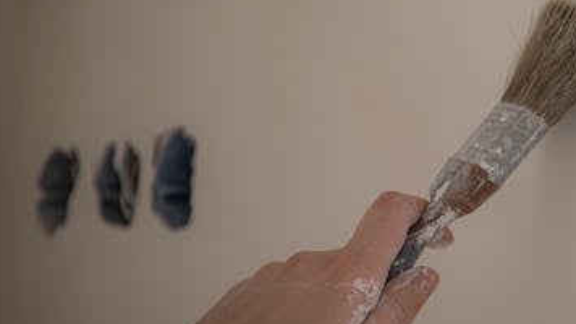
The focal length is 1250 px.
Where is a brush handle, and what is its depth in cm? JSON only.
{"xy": [444, 208], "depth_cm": 56.6}
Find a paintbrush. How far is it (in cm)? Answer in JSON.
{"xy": [518, 115], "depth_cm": 56.3}
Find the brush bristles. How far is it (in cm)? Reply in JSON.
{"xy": [563, 57], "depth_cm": 56.4}
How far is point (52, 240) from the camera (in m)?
0.848
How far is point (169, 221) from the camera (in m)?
0.762
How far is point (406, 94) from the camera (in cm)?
64.6
